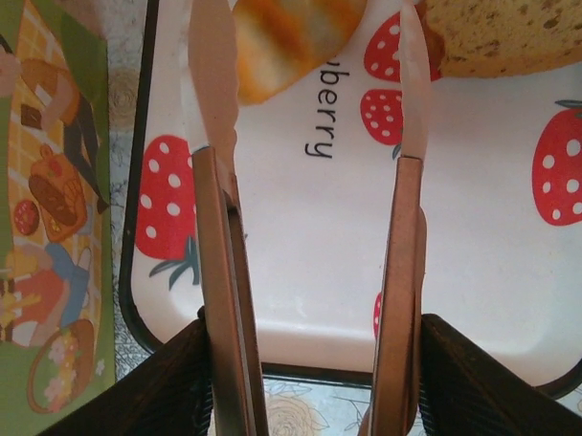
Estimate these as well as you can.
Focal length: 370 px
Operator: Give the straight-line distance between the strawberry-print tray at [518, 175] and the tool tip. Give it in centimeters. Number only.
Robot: 17.6
